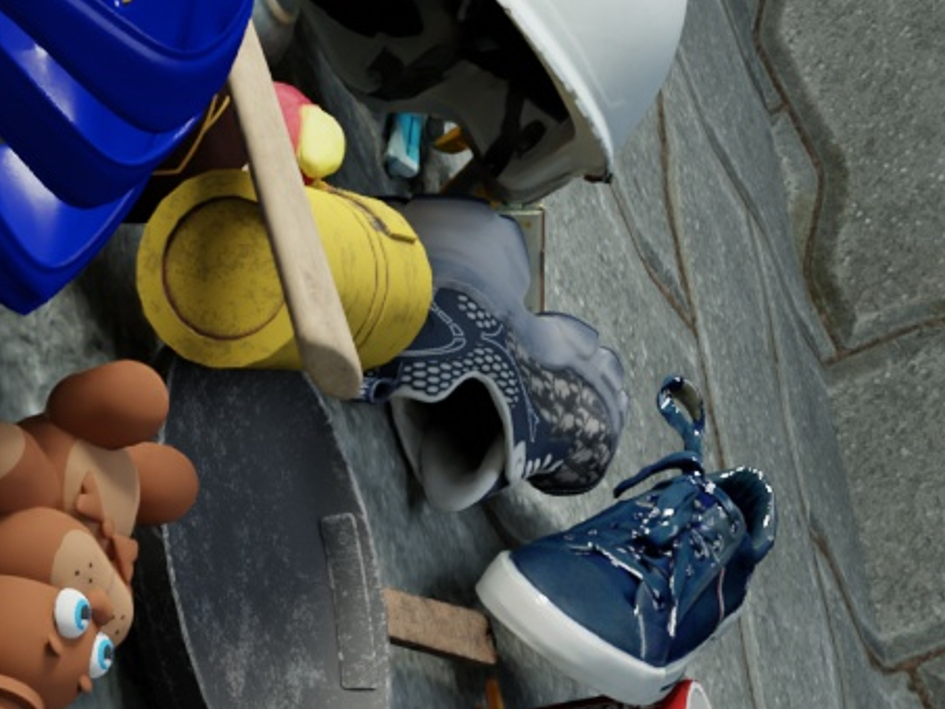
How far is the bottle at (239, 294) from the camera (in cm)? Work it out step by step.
Endpoints: (135, 266), (433, 274)
Real size ≈ 11.4 cm
Size in the image = √((433 - 135)² + (274 - 266)²) = 298 px
Focal length ≈ 1910 px
Depth = focal length · real size / size in the image = 1910 · 11.4 / 298 = 73.1 cm
